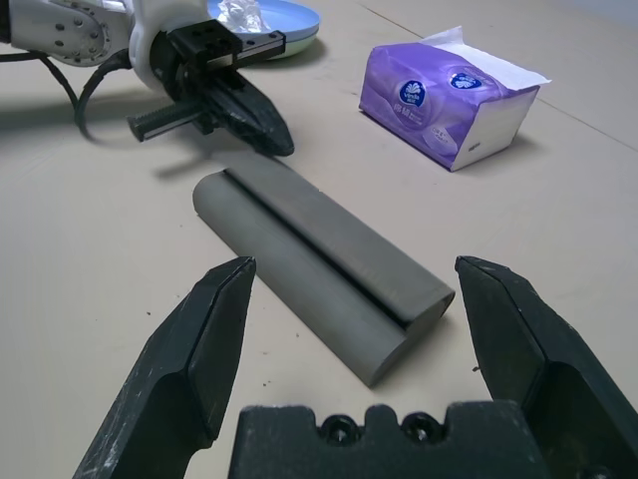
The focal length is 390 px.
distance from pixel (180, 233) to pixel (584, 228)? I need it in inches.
11.3 inches.
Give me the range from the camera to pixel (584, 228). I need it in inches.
11.4 inches.
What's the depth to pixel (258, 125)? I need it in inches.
9.5 inches.
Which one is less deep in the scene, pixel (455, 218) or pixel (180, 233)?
Pixel (180, 233).
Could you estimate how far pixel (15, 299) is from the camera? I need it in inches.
7.4 inches.
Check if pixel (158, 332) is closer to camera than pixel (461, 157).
Yes.
